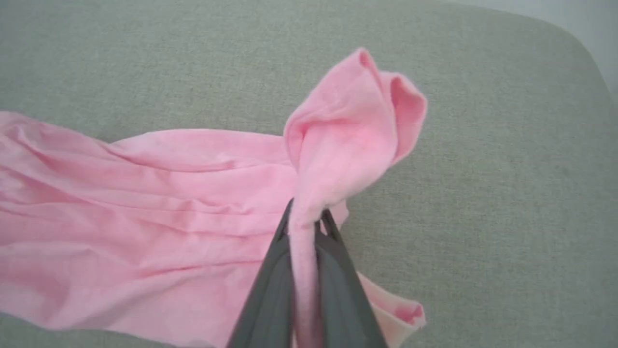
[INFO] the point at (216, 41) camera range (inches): 9.5
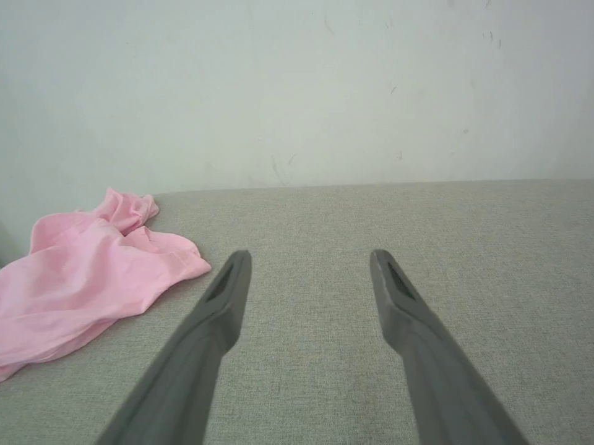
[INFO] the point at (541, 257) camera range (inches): 11.7
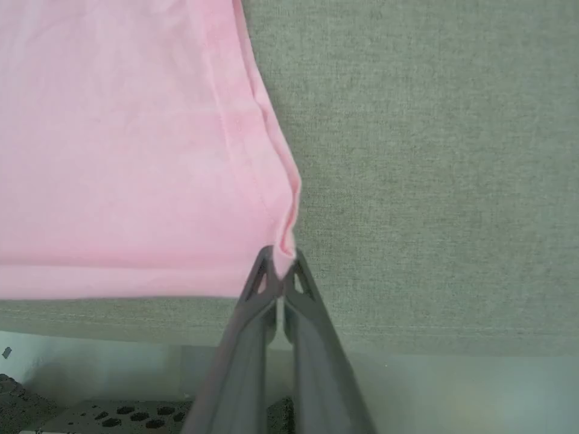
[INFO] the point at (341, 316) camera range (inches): 6.2
